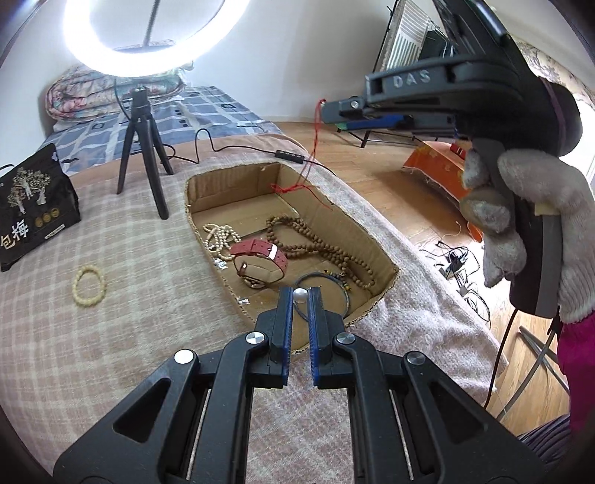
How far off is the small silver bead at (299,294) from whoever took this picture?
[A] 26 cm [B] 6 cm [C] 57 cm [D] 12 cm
D

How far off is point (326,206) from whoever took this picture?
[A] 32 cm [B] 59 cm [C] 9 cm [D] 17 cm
A

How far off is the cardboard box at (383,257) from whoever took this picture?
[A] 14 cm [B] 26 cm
B

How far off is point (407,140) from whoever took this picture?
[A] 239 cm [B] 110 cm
A

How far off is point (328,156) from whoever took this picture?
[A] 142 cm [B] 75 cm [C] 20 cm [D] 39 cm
A

